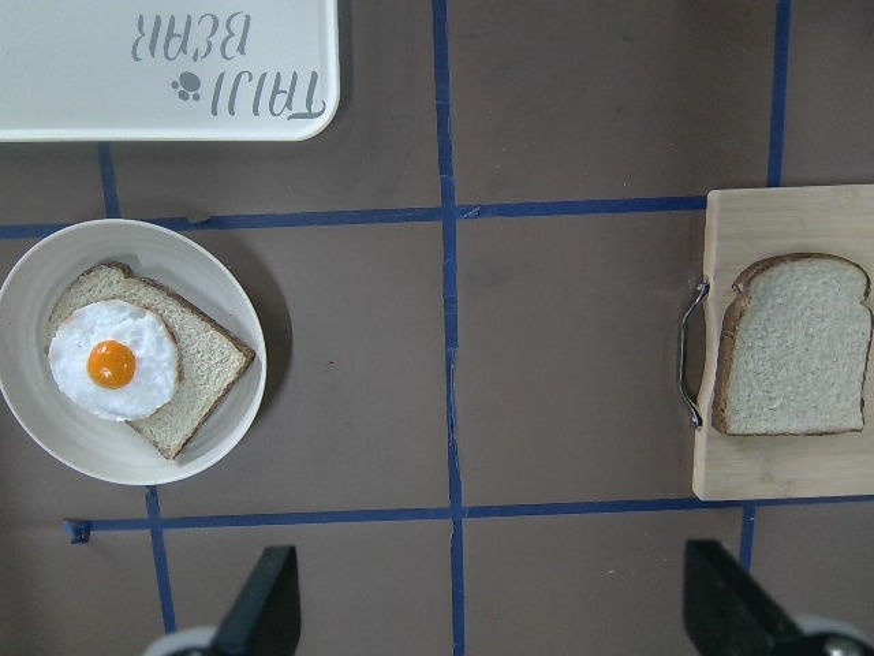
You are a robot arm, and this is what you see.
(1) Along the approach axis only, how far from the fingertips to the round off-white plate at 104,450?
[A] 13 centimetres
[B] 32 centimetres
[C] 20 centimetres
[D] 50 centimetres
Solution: B
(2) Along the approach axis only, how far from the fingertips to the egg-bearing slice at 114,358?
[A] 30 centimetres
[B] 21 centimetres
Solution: A
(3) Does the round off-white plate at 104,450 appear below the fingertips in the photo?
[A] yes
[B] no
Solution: B
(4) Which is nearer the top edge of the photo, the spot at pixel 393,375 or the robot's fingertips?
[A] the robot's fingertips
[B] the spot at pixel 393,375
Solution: B
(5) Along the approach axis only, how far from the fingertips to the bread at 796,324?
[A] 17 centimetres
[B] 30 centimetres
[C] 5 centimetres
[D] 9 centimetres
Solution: B
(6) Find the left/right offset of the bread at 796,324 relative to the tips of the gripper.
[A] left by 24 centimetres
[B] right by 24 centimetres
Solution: B
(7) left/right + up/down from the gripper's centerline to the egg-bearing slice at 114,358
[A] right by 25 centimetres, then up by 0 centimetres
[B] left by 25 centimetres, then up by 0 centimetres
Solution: B
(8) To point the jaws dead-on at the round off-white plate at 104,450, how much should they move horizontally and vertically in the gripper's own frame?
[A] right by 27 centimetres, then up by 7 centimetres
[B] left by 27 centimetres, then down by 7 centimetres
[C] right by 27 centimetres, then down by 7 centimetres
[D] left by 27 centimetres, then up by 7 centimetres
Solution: B
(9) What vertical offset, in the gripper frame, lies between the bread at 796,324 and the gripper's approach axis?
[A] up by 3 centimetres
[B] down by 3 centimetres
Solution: A
